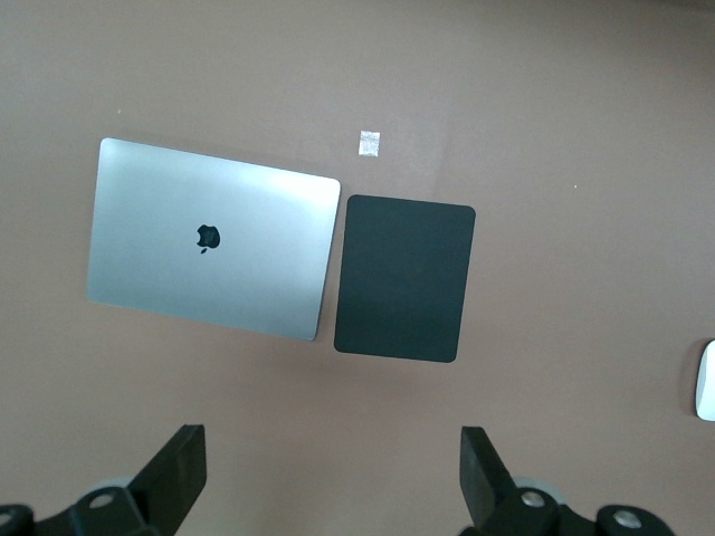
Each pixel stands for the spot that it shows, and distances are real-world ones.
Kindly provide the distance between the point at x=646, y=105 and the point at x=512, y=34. 18.8 centimeters.
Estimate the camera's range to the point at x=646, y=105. 52.7 centimeters.
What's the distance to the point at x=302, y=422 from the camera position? 59.1 centimeters.
